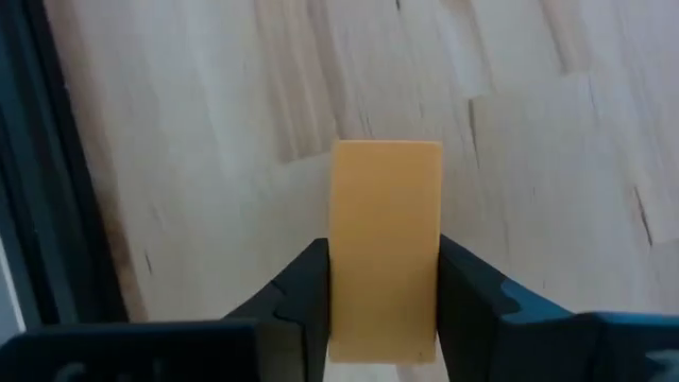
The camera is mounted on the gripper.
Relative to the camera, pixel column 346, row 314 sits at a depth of 0.092 m.
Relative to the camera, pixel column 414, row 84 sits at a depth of 0.117 m.
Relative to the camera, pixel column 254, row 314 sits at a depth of 0.061 m.
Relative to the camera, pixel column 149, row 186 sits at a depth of 0.128 m.
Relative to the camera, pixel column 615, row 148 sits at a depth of 0.112 m.
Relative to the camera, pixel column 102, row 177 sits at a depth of 0.130 m.
